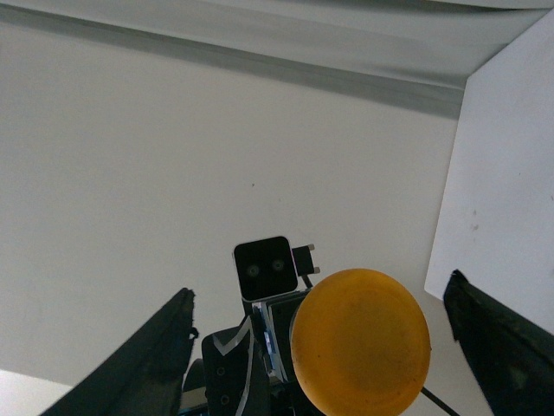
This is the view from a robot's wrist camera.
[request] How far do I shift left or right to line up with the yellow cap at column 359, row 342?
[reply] 13 mm to the right
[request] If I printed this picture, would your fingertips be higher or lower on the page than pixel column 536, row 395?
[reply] higher
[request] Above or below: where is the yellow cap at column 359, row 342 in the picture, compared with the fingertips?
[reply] below
